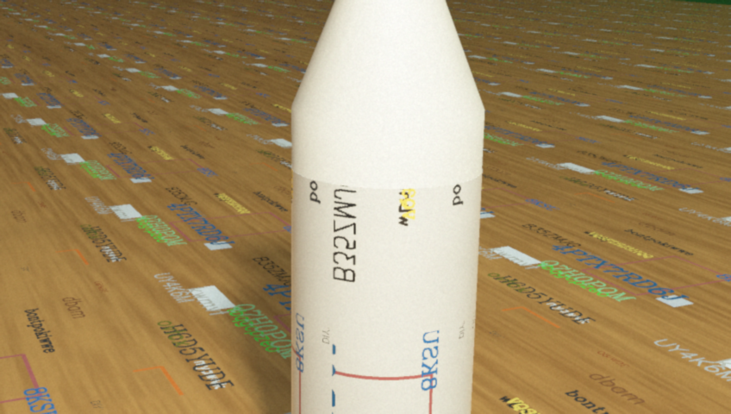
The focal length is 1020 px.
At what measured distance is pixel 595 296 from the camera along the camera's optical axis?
1.577ft

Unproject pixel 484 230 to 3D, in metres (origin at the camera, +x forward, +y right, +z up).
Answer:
(0.587, 0.068, -0.014)

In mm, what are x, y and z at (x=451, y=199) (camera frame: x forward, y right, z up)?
(266, 22, 2)

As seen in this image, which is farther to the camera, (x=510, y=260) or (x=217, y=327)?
(x=510, y=260)

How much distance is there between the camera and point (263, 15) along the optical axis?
87.04 inches

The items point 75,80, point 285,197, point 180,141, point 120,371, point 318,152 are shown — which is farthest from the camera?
point 75,80

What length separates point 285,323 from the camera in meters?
0.440

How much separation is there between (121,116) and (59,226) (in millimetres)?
370

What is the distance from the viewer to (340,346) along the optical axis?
0.273 meters

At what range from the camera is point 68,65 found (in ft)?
4.265

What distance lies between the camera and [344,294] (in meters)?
0.269

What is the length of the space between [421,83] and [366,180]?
0.028 metres

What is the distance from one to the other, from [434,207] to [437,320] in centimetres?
3.1

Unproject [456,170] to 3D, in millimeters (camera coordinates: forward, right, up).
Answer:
(265, 24, 9)

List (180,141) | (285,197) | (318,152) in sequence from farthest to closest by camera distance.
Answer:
1. (180,141)
2. (285,197)
3. (318,152)

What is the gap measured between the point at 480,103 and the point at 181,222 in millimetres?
349

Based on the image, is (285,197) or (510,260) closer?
(510,260)

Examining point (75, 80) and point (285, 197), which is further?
point (75, 80)

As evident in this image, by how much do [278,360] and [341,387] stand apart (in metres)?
0.128

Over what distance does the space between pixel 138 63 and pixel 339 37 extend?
1.115 meters

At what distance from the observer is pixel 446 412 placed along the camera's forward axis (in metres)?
0.282

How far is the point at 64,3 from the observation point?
8.155 ft

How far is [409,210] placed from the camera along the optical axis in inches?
10.28
